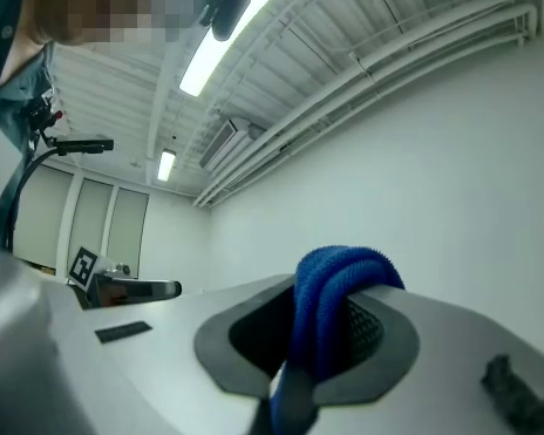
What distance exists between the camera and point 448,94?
701 millimetres

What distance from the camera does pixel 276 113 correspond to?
1873mm

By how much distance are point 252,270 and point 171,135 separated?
7.481ft

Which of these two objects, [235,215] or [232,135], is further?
[235,215]

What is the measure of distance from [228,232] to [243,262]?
35.17 inches

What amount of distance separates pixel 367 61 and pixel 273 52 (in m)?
0.810

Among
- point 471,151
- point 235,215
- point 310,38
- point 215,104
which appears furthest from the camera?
point 235,215

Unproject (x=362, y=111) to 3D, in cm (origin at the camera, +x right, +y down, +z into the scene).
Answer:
(85.5, -101.6, 136.2)

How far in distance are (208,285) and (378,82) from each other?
4.760 metres

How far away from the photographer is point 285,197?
2.189 m

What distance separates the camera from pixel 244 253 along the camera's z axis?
9.349 feet

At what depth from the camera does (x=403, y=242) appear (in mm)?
1016

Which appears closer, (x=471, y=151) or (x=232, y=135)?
(x=471, y=151)

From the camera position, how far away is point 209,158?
2.530m

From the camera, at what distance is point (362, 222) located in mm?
1304

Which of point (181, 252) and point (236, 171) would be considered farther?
point (181, 252)

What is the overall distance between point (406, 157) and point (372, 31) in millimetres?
1096

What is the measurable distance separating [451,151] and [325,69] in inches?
51.55

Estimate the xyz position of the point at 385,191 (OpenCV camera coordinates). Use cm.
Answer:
(85.7, -17.8, 116.1)

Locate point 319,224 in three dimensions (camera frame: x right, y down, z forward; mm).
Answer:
(456, 75, 1681)

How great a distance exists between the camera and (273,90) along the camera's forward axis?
1.565m

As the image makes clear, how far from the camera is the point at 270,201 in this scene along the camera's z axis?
2.464m

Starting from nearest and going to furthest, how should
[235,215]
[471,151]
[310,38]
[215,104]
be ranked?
1. [471,151]
2. [310,38]
3. [215,104]
4. [235,215]
